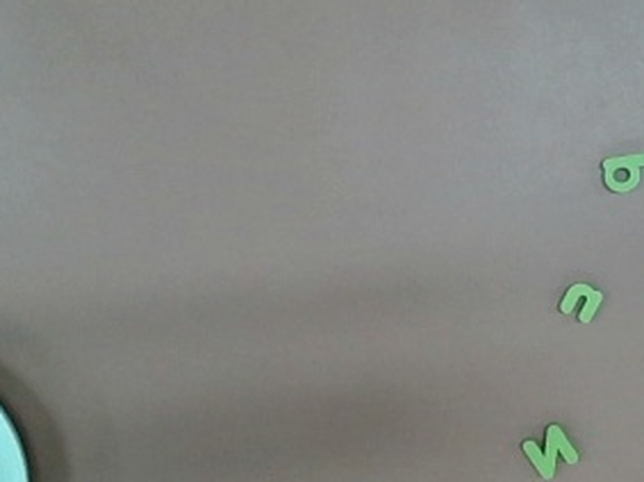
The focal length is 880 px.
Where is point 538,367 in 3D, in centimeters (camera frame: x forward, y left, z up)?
(59.9, -15.1, -8.8)

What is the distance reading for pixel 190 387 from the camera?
64.9 cm

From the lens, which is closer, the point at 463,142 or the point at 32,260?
the point at 463,142

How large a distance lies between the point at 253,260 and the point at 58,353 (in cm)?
15.9

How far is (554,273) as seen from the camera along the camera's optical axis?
0.592 meters

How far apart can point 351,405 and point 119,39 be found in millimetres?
301

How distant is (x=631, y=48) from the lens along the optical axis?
56.9 centimetres

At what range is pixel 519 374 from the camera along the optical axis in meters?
0.602

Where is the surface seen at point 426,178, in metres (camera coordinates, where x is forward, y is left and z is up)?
(0.604, -0.073, 0.043)

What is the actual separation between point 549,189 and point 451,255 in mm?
81

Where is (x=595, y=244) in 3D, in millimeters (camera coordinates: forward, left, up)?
(585, -187, -2)

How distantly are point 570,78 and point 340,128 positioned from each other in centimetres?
16.0

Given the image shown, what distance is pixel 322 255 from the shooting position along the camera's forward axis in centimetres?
62.2

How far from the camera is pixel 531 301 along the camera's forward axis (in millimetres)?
596

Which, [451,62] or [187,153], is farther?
[187,153]

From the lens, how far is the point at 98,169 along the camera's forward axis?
2.125 ft

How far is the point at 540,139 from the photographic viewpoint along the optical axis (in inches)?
23.08

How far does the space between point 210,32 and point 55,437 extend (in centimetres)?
31.2

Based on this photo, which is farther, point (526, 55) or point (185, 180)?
point (185, 180)

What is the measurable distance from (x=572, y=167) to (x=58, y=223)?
1.190 ft

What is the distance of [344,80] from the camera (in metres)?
0.609
